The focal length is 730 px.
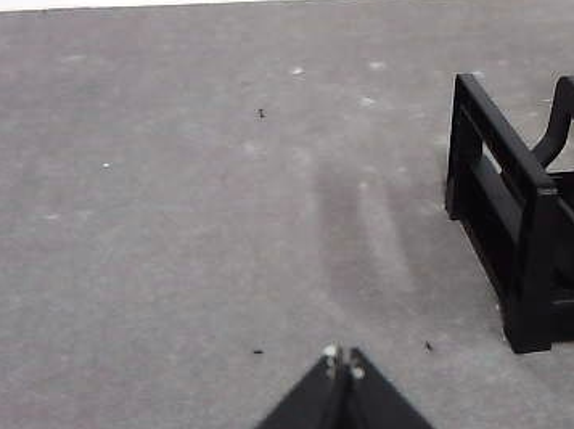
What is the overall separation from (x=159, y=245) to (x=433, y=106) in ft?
0.780

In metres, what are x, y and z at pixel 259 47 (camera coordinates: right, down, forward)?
(-0.023, -0.146, 0.642)

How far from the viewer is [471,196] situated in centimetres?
36.6

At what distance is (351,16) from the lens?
2.319ft

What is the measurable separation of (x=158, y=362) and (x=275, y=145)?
0.206 metres

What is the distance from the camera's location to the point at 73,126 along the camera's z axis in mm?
514

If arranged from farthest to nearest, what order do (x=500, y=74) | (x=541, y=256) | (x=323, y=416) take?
1. (x=500, y=74)
2. (x=541, y=256)
3. (x=323, y=416)

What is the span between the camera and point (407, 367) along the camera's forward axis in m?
0.295

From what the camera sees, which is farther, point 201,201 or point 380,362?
point 201,201

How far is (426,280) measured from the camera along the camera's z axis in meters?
0.343

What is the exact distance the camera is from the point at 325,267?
356 millimetres

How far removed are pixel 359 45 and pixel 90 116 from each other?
0.791 feet

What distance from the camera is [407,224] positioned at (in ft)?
1.266

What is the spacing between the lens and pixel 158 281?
35.3cm

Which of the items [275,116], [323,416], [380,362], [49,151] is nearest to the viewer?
[323,416]

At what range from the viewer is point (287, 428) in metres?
0.098

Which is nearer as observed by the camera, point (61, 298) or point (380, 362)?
point (380, 362)

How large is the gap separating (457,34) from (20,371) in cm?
48.9

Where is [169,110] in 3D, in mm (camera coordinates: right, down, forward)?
(-84, -75, 533)

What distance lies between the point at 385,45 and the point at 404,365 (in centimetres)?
39.9

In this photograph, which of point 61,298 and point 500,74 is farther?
point 500,74

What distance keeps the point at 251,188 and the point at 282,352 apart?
14.2cm

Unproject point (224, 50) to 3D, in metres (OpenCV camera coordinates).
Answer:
(-0.053, -0.141, 0.637)
